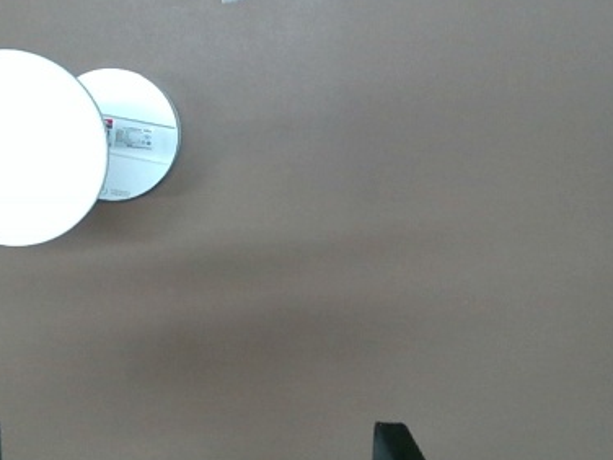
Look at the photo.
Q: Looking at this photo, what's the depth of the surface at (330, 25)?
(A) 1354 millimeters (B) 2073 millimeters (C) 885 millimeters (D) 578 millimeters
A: D
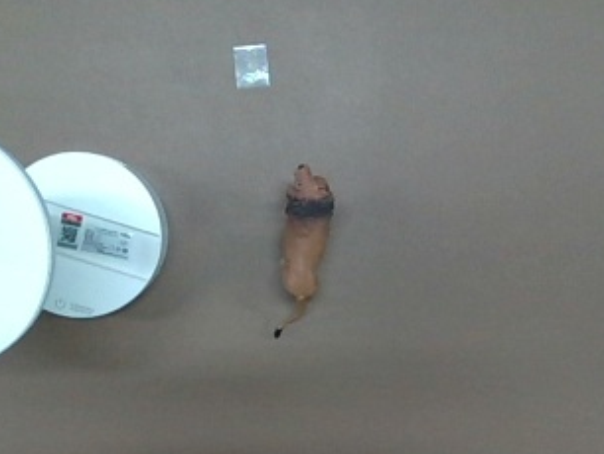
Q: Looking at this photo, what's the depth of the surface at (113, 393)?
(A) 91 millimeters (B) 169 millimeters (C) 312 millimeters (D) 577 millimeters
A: D
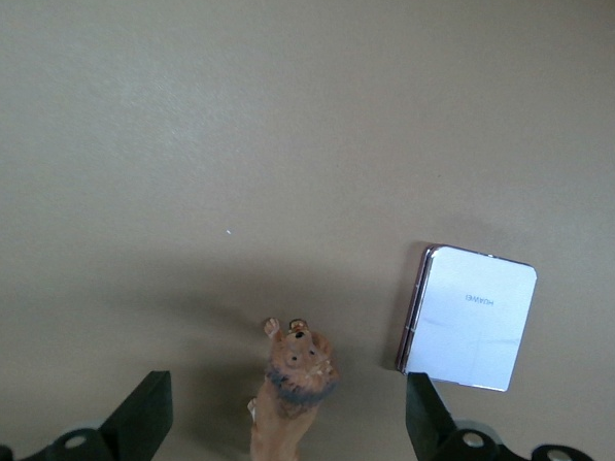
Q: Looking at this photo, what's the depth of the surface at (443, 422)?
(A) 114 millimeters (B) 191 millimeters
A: A
